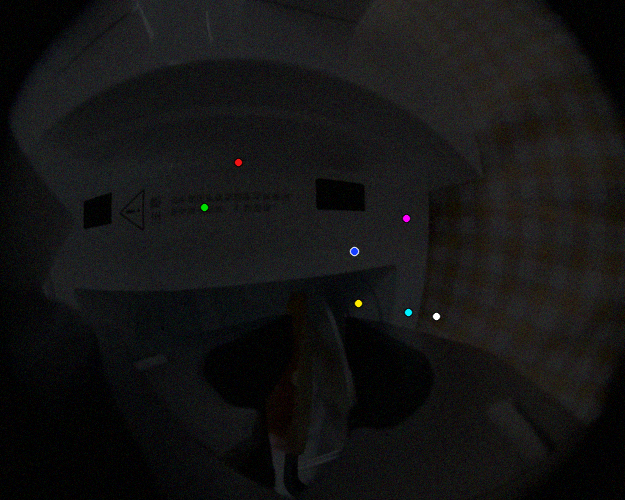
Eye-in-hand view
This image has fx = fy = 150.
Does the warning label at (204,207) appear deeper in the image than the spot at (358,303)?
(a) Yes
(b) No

b

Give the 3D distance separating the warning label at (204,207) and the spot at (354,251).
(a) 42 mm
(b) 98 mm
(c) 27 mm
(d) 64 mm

d

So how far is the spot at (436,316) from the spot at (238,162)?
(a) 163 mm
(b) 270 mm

a

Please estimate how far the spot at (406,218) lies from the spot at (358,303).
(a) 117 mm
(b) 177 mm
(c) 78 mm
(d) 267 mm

c

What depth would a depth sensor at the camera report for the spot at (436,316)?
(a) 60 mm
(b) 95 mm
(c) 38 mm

b

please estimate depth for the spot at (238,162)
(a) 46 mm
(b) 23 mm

a

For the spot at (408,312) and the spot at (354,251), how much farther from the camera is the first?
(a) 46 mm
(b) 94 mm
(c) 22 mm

c

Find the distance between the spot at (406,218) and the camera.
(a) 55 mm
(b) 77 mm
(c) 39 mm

b

